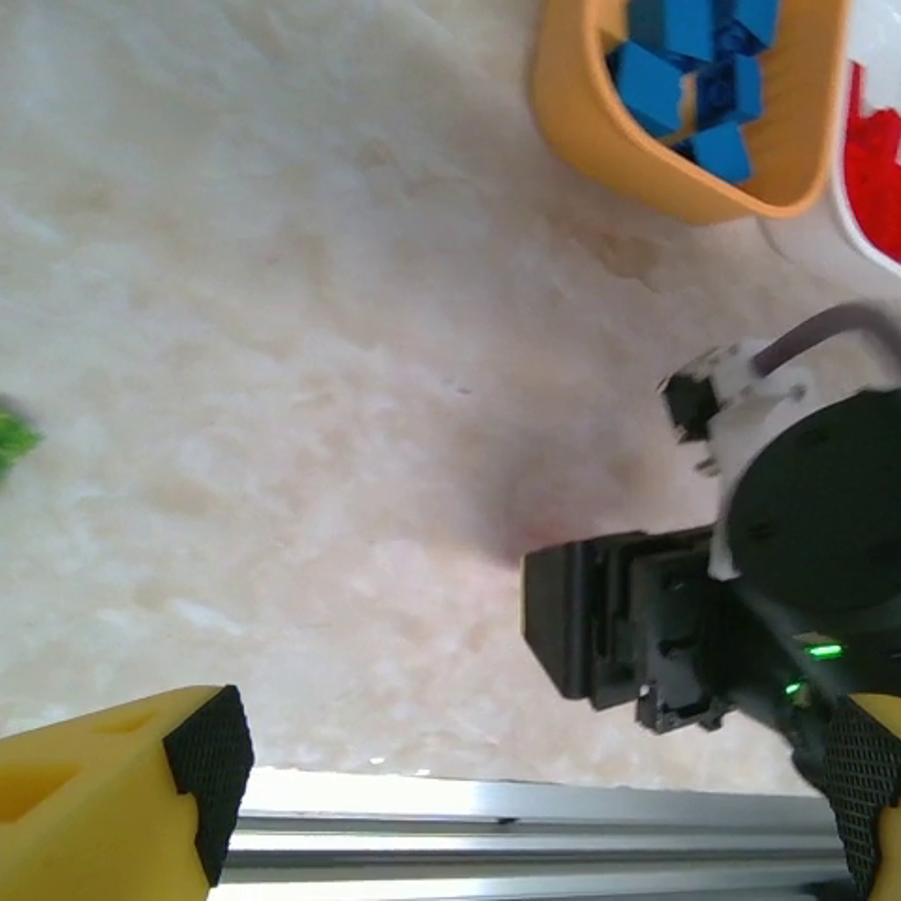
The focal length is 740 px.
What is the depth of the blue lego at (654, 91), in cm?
34.1
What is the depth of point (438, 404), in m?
0.34
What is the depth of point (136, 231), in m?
0.27
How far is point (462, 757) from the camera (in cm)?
34.2
